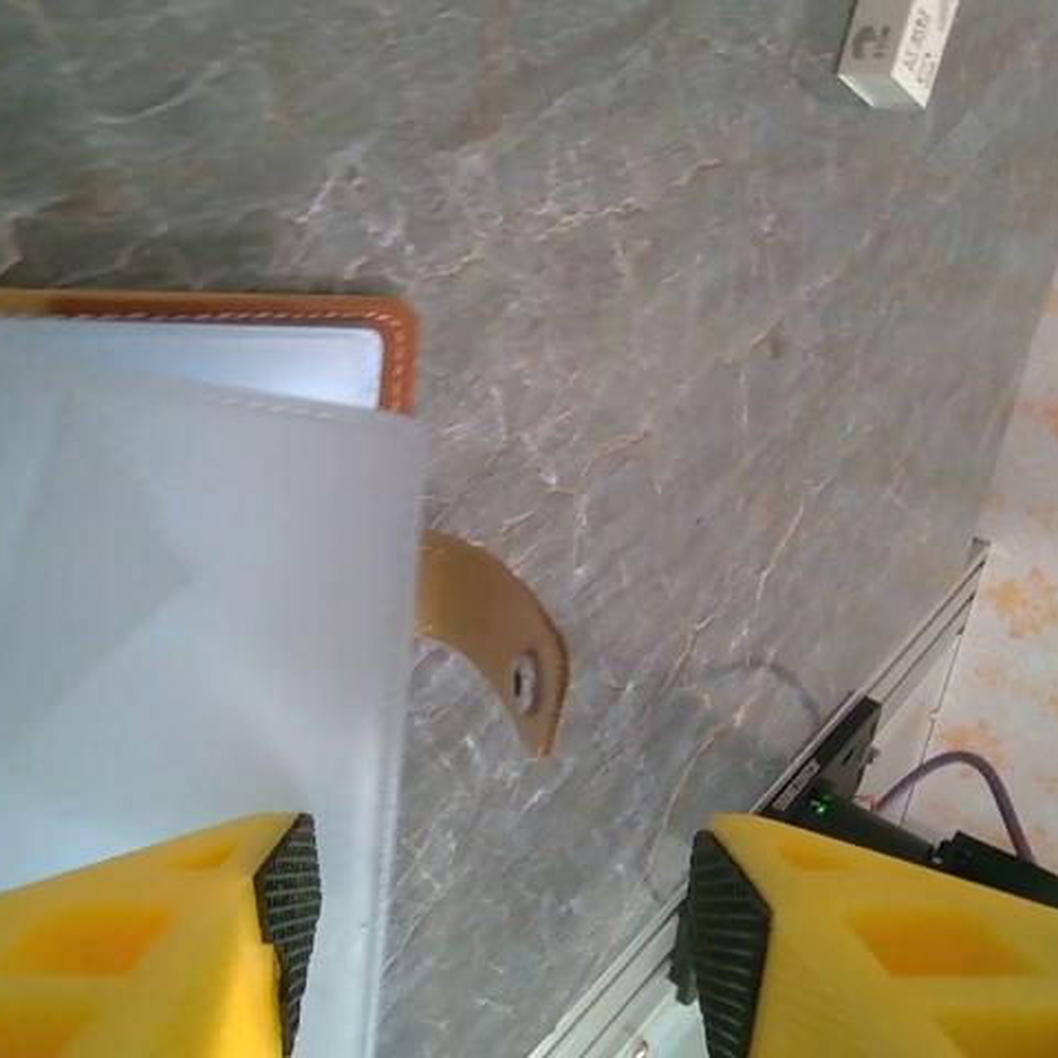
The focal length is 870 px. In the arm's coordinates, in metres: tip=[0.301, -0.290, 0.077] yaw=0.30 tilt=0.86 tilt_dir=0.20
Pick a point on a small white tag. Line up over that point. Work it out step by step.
Small white tag: pixel (893, 45)
Going straight down, the gripper lands at: (179, 625)
Error right in the image ≈ 0.204 m
Error up in the image ≈ 0.071 m
Image right, in the arm's axes = (cos(yaw), sin(yaw)) = (cos(0.30), sin(0.30)) = (0.955, 0.296)
Image up, in the arm's axes = (-sin(yaw), cos(yaw)) = (-0.296, 0.955)
Move = error right × image right + error up × image up = 0.204 × (0.955, 0.296) + 0.071 × (-0.296, 0.955) = (0.174, 0.128) m
Target = tip + move = (0.301, -0.290) + (0.174, 0.128) = (0.475, -0.162) m
Length of the move = √(0.174² + 0.128²) = 0.216 m
Lined up to begin with (within 0.02 m)? 0.216 ≥ 0.02, so no
